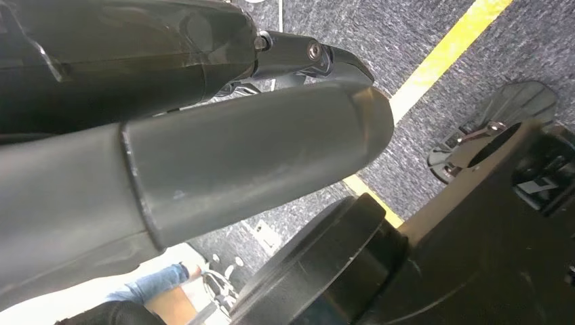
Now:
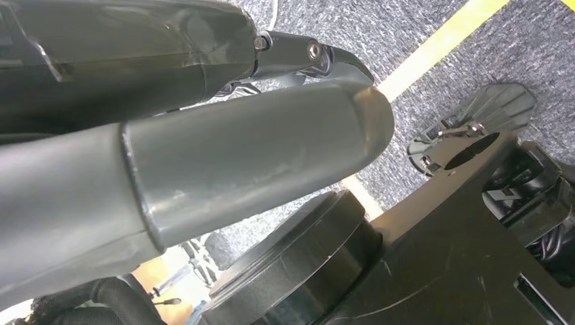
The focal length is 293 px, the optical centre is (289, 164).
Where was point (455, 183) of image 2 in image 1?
[479, 177]
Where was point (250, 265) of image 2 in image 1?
[268, 275]
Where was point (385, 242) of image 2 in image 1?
[411, 242]
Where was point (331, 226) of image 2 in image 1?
[351, 227]
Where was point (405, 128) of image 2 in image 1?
[422, 139]
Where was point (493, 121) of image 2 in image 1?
[515, 122]
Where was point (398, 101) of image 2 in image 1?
[411, 114]
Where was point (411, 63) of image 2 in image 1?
[420, 74]
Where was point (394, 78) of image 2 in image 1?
[405, 91]
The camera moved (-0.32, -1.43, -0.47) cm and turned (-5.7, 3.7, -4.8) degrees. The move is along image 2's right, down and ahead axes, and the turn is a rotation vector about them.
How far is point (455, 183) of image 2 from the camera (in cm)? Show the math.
Match in image 1: (479, 177)
Lens distortion: small
Corrected for the turn = (479, 177) rotated by (5.7, -3.7, 4.8) degrees = (452, 162)
Parallax in y = 162 − 183 = -21 px
Pixels from centre = 162 − 164 = -2 px
Depth = (focal length × move down − pixels from centre × move ahead) / parallax = (293 × (-1.43) − (-2) × (-0.47)) / (-21) = (-418.99 − 0.94) / (-21) = -419.93 / (-21) = 20.0 cm
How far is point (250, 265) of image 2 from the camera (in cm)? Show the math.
Match in image 1: (268, 275)
Lens distortion: small
Corrected for the turn = (268, 275) rotated by (5.7, -3.7, 4.8) degrees = (242, 241)
Parallax in y = 241 − 265 = -24 px
Pixels from centre = 241 − 164 = 77 px
Depth = (focal length × move down − pixels from centre × move ahead) / parallax = (293 × (-1.43) − 77 × (-0.47)) / (-24) = (-418.99 − (-36.19)) / (-24) = -382.8 / (-24) = 16.0 cm
